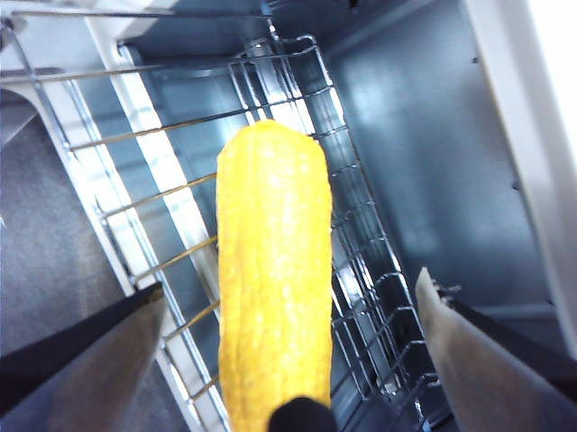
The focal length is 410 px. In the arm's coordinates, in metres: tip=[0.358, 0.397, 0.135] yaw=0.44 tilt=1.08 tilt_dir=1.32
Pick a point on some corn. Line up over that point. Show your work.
Corn: at (273, 279)
Spot straight below the gripper: (295, 292)
Offset right in the image ≈ -0.020 m
Offset up in the image ≈ 0.000 m
Image right, in the arm's axes = (cos(yaw), sin(yaw)) = (cos(0.44), sin(0.44)) = (0.905, 0.426)
Image up, in the arm's axes = (-sin(yaw), cos(yaw)) = (-0.426, 0.905)
Move = offset right · image right + offset up · image up = -0.020 · (0.905, 0.426) + 0.000 · (-0.426, 0.905) = (-0.018, -0.009) m
Target = tip + move = (0.358, 0.397) + (-0.018, -0.009) = (0.340, 0.388) m
Distance to move = √((-0.018)² + (-0.009)²) = 0.02012 m
Already lined up (within 0.02 m)? 0.02012 ≥ 0.02, so no
